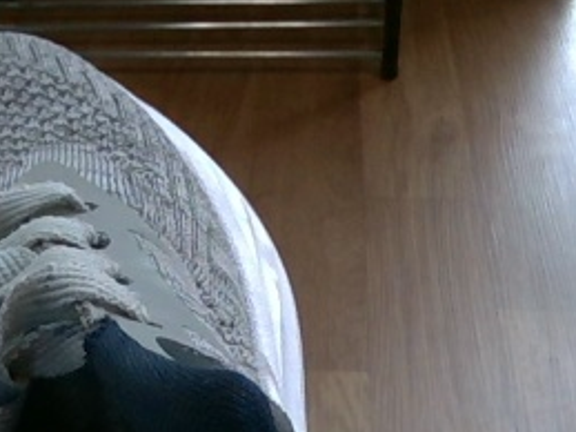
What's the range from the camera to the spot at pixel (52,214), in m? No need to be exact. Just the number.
0.16
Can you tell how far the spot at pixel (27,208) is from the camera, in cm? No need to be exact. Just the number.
16
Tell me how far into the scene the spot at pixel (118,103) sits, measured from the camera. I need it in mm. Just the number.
190
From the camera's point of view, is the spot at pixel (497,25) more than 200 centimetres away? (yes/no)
no
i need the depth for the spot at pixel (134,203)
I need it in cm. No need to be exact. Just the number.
16
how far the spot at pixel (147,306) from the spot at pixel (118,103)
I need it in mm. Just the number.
88
